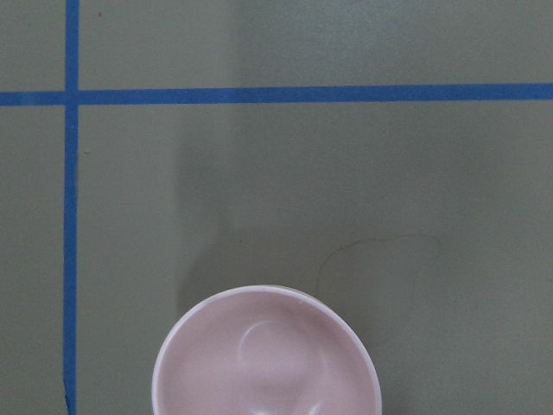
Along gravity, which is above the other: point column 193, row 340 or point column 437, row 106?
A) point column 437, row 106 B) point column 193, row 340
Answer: B)
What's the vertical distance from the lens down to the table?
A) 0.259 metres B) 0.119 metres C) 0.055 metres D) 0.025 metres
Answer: A)
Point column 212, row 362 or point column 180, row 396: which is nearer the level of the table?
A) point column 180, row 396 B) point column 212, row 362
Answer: B)
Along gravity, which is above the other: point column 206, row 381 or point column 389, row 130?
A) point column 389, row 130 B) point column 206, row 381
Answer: B)
